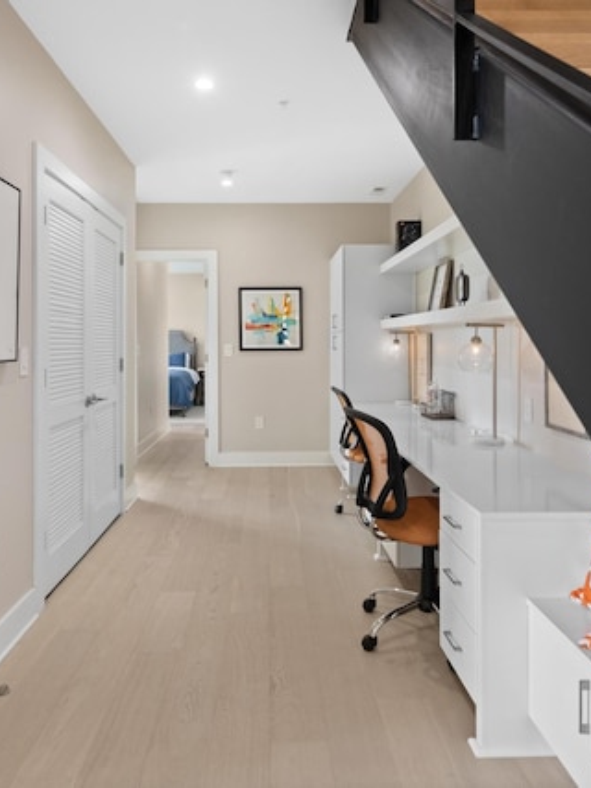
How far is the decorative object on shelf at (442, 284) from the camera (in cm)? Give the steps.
Endpoints: (445, 259), (437, 310)
Real size ≈ 34.9 cm
Size in the image = sqrt((445 - 437)^2 + (310 - 259)^2) = 52 px
Focal length ≈ 630 px
Distance from the camera = focal length * real size / size in the image = 630 * 34.9 / 52 = 422.8 cm
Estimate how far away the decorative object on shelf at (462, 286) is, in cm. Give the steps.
Endpoints: (461, 267), (461, 305)
Real size ≈ 23.7 cm
Size in the image = 305 - 267 = 38 px
Distance from the camera = focal length * real size / size in the image = 630 * 23.7 / 38 = 392.9 cm
